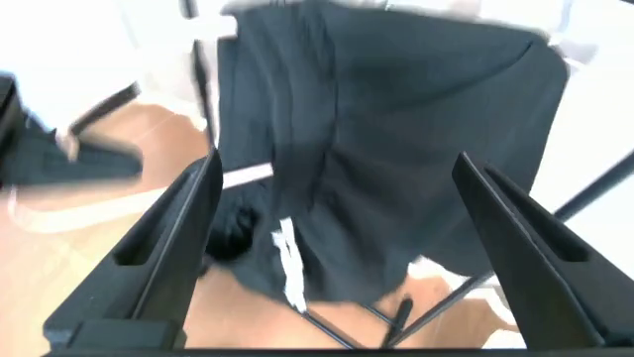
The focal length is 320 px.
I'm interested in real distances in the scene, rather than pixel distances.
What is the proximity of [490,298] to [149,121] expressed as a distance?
5.483ft

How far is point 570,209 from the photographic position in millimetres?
419

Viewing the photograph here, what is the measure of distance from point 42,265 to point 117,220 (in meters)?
0.28

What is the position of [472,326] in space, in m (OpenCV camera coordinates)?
(0.516, 0.485, 1.042)

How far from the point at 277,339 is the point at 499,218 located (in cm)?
112.3

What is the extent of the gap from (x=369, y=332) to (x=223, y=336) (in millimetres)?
514

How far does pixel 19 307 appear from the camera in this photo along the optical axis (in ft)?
3.45

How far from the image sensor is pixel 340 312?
1.15 metres

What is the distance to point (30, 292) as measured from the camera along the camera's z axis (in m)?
1.08

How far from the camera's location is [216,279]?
120.4 centimetres

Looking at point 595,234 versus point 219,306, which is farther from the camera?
point 219,306

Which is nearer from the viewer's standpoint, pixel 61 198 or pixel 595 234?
pixel 595 234

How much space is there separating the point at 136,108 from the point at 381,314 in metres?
1.51

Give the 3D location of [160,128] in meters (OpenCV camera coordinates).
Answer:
(-0.761, -0.252, 1.558)

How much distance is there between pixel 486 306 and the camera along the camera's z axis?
1.07 m

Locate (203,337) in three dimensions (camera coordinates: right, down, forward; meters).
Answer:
(-0.383, 0.540, 1.080)

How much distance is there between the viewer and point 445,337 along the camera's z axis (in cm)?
100.5

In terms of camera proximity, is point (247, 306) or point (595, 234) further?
point (247, 306)

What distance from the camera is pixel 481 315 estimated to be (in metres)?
1.06

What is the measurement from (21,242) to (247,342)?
0.93 metres

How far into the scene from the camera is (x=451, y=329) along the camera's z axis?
102.3cm
